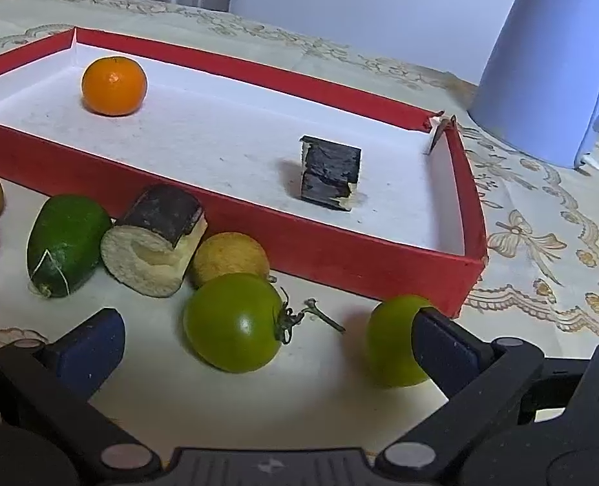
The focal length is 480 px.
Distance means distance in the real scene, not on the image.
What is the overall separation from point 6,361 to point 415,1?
1184 mm

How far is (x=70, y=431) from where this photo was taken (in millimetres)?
61

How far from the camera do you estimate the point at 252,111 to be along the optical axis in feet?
1.156

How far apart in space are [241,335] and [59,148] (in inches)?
4.80

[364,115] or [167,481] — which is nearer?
[167,481]

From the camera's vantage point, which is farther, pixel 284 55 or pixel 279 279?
pixel 284 55

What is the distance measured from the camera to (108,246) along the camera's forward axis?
0.575 ft

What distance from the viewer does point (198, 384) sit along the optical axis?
0.519ft

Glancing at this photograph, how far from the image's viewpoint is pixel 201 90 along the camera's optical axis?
35.9 cm

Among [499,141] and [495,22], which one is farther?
[495,22]

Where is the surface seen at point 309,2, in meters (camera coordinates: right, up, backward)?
(0.035, 0.640, -1.183)

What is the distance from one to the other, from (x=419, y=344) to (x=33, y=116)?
27.7 cm

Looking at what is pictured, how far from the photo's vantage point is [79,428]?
62mm

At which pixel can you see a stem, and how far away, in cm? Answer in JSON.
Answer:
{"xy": [286, 322], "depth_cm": 16.4}

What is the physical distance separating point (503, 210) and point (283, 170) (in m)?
0.162

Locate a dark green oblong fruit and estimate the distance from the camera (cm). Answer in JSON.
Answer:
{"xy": [68, 244], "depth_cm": 16.5}

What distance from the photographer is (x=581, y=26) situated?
15.33 inches

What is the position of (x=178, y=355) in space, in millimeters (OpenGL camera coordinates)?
(-43, -41, -166)

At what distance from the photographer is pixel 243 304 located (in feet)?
0.519
